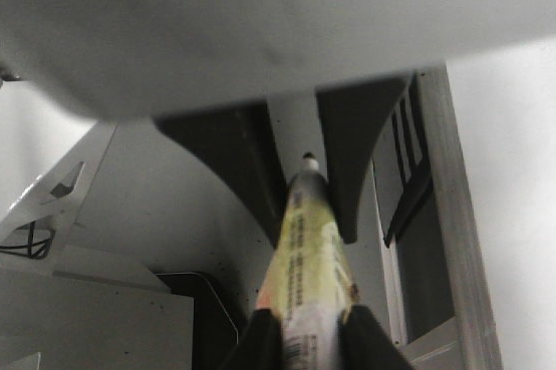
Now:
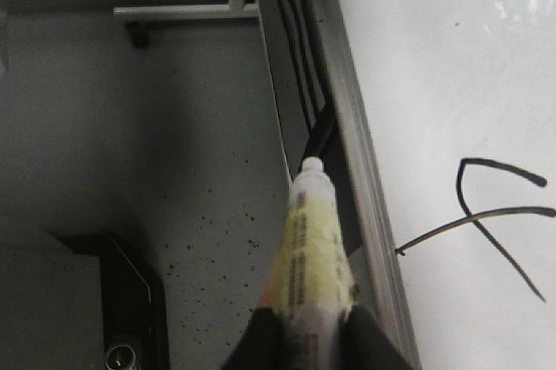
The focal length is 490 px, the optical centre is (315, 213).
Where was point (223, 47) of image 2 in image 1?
hidden
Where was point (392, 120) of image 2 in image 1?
[497, 183]
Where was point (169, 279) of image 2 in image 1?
hidden
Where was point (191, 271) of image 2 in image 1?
hidden
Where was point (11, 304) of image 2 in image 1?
[108, 339]
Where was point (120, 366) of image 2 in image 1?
out of view
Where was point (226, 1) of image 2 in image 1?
hidden
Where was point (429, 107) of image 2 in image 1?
[541, 170]
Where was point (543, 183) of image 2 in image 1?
out of view
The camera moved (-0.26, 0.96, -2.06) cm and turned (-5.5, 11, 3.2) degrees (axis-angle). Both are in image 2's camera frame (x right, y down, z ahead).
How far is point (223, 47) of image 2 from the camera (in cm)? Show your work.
Same point in image 1: hidden, so can't triangulate
Estimated depth ≈ 125.0 cm
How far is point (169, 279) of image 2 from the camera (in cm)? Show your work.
Same point in image 1: hidden, so can't triangulate
Estimated depth ≈ 106.2 cm
